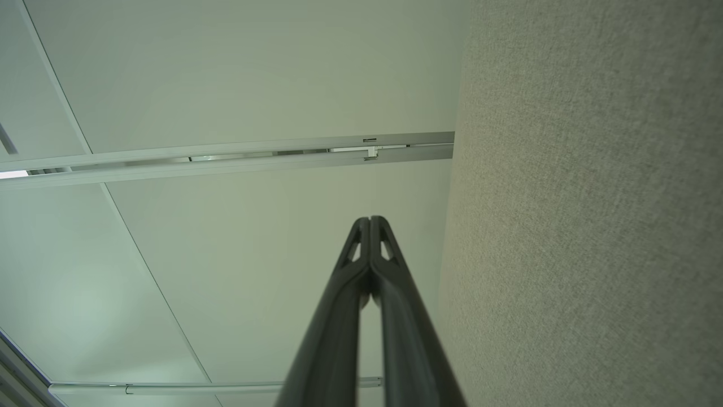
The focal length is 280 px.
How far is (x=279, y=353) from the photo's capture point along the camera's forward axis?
999 millimetres

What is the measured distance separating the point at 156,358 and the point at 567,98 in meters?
1.318

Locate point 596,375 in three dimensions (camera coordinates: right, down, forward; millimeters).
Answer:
(136, 101, 156)

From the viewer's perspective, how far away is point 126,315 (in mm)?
866

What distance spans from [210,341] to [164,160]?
649 millimetres

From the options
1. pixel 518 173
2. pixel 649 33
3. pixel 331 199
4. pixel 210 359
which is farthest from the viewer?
pixel 210 359

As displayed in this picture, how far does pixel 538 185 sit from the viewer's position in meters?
0.202

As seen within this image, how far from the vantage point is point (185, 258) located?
0.808m

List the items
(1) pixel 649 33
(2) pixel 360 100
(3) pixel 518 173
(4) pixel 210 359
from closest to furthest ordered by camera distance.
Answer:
(1) pixel 649 33, (3) pixel 518 173, (2) pixel 360 100, (4) pixel 210 359

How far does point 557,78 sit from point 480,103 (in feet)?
0.407

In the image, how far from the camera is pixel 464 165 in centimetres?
35.0

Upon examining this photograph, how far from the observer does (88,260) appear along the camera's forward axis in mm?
777

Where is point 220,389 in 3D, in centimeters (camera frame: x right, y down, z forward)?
(-54.4, 72.4, 104.7)

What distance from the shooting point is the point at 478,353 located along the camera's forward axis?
12.63 inches

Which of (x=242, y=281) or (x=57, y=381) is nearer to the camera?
(x=242, y=281)

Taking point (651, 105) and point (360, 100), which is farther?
point (360, 100)

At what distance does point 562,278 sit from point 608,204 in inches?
2.42

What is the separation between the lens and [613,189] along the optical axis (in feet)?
0.471

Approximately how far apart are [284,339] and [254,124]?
732 mm

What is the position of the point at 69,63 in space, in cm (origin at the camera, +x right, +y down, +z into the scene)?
(-65.9, -31.0, 58.9)

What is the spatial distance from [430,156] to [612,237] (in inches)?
23.10

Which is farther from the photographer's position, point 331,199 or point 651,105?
point 331,199
